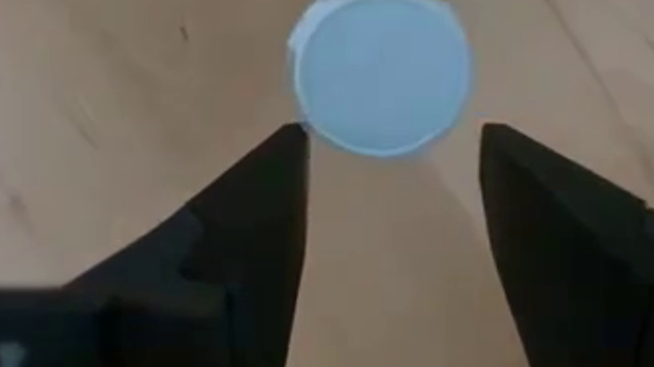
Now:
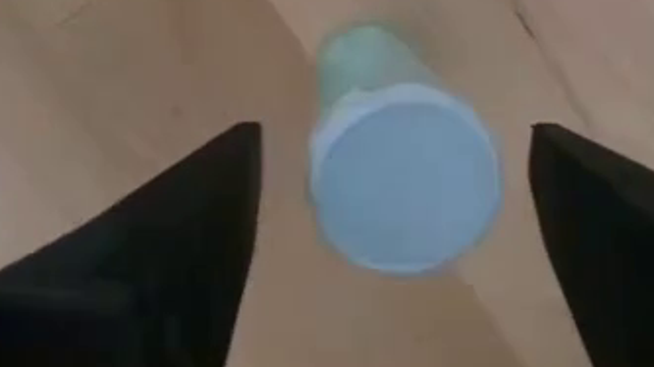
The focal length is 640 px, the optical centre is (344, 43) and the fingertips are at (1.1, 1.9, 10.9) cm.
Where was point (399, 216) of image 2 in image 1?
[375, 103]
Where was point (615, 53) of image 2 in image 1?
out of view
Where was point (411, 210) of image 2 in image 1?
[386, 98]
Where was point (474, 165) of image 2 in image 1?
[445, 57]
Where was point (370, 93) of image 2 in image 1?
out of view
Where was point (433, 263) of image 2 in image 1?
[410, 147]
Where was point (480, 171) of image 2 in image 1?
[450, 64]
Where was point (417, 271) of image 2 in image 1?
[396, 154]
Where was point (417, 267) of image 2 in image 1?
[396, 151]
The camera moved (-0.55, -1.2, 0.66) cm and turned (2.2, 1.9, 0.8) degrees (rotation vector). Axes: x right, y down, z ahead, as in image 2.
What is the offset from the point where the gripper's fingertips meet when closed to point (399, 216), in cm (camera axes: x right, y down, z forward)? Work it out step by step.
In image 1: (375, 103)
Lens distortion: small
Corrected for the turn = (375, 103) rotated by (-2.2, -1.9, -0.8) degrees = (355, 128)
Shift in y = 128 - 216 = -88 px
Pixels from centre = 128 - 43 = 85 px
Depth = (focal length * move down - pixels from centre * move ahead) / shift = (640 * (-1.2) - 85 * 0.66) / (-88) = (-768 - 56.1) / (-88) = -824.1 / (-88) = 9.4 cm
Right of the camera = (x - centre x) * depth / focal length = (399 - 344) * 9.4 / 640 = 0.8 cm
Down from the camera = (y - centre y) * depth / focal length = (216 - 43) * 9.4 / 640 = 2.5 cm
From the fingertips = (right, down, depth) - fingertips = (0.8, 2.5, 9.4) - (1.1, 1.9, 10.9) = (-0.3, 0.6, -1.5) cm
Is that point where the fingertips would close? yes
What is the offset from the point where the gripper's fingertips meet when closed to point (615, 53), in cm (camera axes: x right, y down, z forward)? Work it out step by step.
In image 1: out of view, so can't triangulate
Depth ~ 14.9 cm
Right of the camera = (x - centre x) * depth / focal length = (615 - 344) * 14.9 / 640 = 6.3 cm
Down from the camera = (y - centre y) * depth / focal length = (53 - 43) * 14.9 / 640 = 0.2 cm
From the fingertips = (right, down, depth) - fingertips = (6.3, 0.2, 14.9) - (1.1, 1.9, 10.9) = (5.2, -1.7, 4.0) cm
Is that point where the fingertips would close? no
